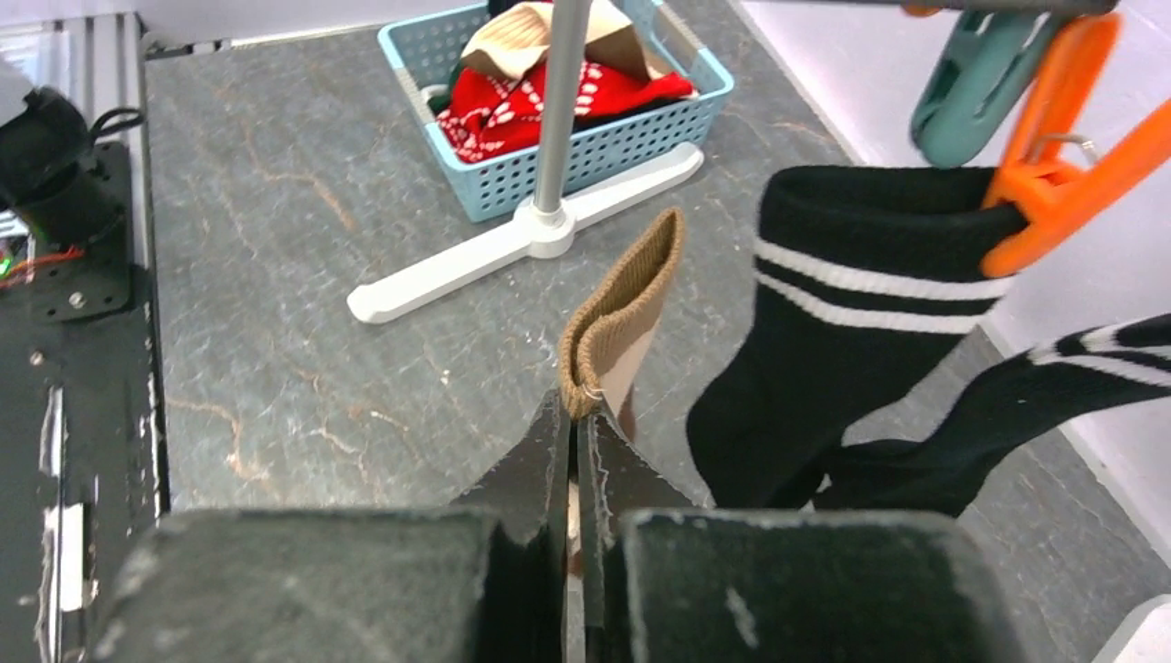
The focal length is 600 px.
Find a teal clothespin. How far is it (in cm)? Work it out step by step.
Pixel: (989, 61)
Opposite edges: (942, 55), (1016, 101)
Size in the image = √((1016 − 942)² + (101 − 55)²) = 87 px
Physical size ≈ 1.9 cm
Distance = focal length × physical size ÷ size in the image = 600 × 1.9 ÷ 87 = 13.1 cm
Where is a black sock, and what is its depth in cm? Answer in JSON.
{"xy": [1095, 372], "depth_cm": 16.6}
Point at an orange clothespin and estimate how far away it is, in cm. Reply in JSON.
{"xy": [1059, 194], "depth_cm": 12.7}
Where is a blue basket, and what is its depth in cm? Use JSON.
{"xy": [424, 40], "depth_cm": 60.2}
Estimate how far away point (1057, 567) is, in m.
0.460
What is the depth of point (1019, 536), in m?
0.470
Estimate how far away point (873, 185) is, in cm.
15.0
